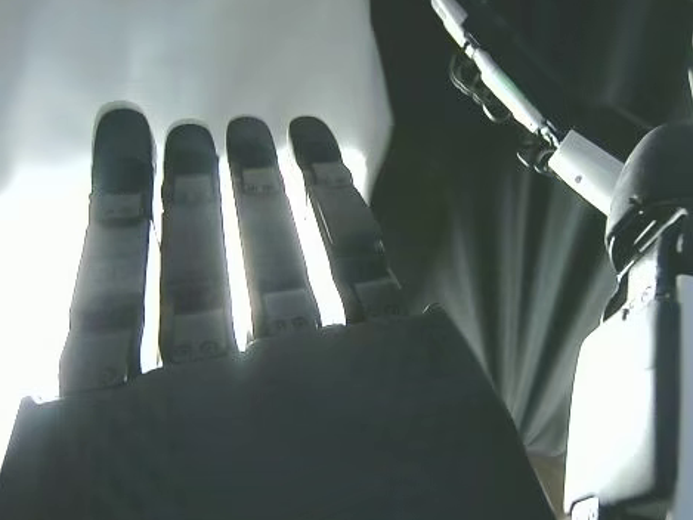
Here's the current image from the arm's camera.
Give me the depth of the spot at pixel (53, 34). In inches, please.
20.2 inches.
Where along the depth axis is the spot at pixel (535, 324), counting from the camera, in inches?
48.3 inches.
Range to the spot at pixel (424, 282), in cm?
135.1 centimetres.
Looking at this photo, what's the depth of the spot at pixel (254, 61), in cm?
71.9 centimetres.
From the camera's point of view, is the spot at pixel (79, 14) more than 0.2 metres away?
Yes.
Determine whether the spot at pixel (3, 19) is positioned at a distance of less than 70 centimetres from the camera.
Yes.
